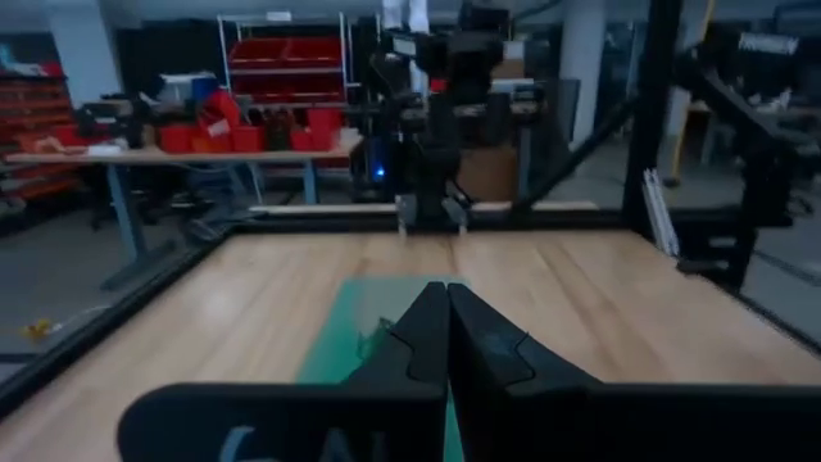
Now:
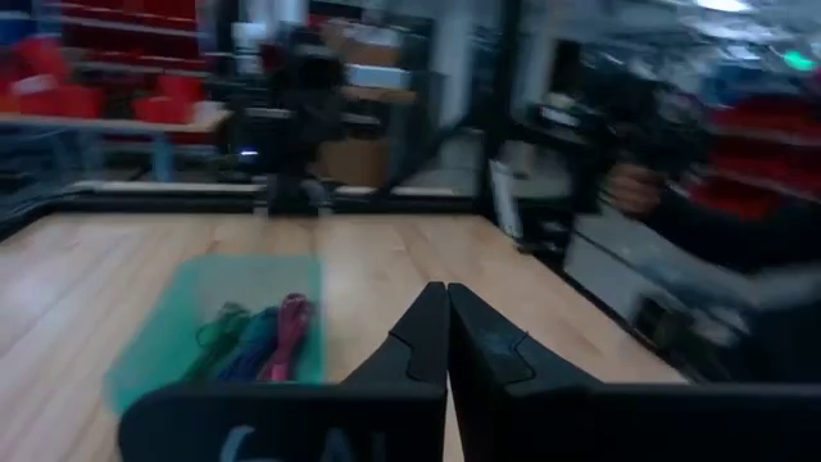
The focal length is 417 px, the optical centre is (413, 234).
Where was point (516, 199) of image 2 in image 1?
[671, 211]
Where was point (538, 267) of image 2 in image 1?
[707, 289]
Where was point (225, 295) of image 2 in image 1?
[377, 311]
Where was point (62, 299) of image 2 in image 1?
[247, 310]
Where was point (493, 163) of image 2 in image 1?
[645, 170]
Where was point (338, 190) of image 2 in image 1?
[474, 207]
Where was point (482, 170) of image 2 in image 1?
[628, 179]
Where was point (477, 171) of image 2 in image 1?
[623, 181]
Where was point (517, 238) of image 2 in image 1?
[676, 255]
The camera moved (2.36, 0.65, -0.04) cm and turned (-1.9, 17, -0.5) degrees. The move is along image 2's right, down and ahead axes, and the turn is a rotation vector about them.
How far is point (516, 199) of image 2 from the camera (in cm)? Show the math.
Match in image 1: (671, 211)
Lens distortion: small
Corrected for the turn = (671, 211) rotated by (1.9, -17, 0.5) degrees = (523, 202)
Parallax in x = 523 - 516 = 7 px, too small to triangulate
Estimated depth ≈ 85.7 cm
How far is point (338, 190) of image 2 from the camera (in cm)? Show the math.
Match in image 1: (474, 207)
Lens distortion: small
Corrected for the turn = (474, 207) rotated by (1.9, -17, 0.5) degrees = (350, 193)
Parallax in x = 350 - 338 = 12 px
Pixels from centre = 350 - 413 = -63 px
Depth = (focal length · move right - pixels from centre · move ahead) / parallax = (417 · 2.36 - (-63) · (-0.04)) / 12 = (984.12 - 2.52) / 12 = 981.6 / 12 = 81.8 cm
